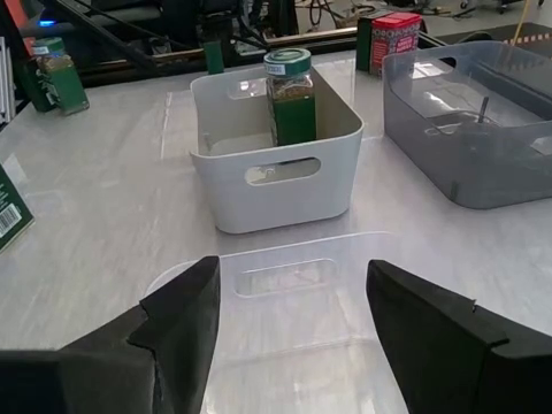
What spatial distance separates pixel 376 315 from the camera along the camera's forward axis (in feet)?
0.325

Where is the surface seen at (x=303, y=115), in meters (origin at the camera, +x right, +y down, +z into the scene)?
(0.026, -0.091, 0.369)

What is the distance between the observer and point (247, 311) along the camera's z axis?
0.266 meters

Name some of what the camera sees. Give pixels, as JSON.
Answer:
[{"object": "clear bin", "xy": [291, 288]}]

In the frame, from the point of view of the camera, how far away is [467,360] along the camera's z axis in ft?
0.211

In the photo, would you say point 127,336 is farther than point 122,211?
No

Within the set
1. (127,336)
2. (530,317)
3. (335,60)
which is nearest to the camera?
(127,336)

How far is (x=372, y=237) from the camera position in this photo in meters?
0.319

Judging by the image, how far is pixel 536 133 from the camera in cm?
29.4

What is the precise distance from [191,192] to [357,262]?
0.625ft

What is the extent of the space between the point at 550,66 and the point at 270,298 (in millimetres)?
355

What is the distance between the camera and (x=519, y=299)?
10.26 inches

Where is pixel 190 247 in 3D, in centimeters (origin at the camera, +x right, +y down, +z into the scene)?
(-7.6, 3.6, 32.3)

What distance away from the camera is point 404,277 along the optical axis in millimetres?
90

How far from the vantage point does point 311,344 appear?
0.242 meters

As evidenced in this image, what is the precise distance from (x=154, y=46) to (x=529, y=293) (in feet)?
3.185

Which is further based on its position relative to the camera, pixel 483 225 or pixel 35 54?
pixel 35 54

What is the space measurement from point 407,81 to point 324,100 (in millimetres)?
141
